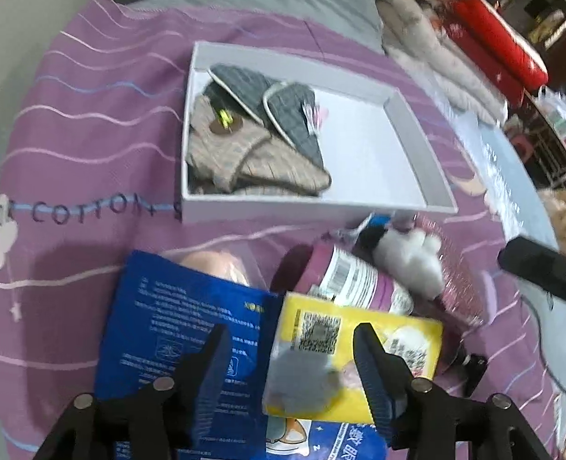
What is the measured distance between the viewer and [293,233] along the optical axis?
8.88 inches

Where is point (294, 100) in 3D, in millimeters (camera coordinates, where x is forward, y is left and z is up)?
(238, -9, 117)

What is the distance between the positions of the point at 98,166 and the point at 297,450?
0.749 feet

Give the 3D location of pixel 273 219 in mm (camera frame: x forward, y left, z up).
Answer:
(222, 8, 8)

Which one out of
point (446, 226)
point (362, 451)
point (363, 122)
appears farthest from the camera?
point (363, 122)

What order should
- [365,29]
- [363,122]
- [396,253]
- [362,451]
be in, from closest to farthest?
[362,451], [396,253], [363,122], [365,29]

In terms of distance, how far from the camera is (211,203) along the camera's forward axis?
0.189 m

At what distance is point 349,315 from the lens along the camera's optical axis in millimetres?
151

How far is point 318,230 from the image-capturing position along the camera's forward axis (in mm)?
235

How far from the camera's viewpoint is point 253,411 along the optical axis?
0.137 m

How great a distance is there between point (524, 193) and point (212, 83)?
1.018m

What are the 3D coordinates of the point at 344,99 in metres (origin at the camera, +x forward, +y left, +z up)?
(0.345, -0.080, 0.175)

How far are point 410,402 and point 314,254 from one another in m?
0.121

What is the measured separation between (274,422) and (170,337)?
0.253 ft

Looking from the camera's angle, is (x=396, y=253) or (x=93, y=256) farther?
(x=396, y=253)

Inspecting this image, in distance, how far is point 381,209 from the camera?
9.33 inches

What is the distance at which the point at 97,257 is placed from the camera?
14.3cm

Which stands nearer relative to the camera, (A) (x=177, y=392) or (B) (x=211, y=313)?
(A) (x=177, y=392)

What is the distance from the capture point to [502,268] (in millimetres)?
114

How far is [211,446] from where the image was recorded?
117 millimetres

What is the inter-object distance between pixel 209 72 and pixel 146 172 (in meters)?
0.108

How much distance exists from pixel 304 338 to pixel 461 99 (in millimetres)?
984

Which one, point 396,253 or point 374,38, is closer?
point 396,253
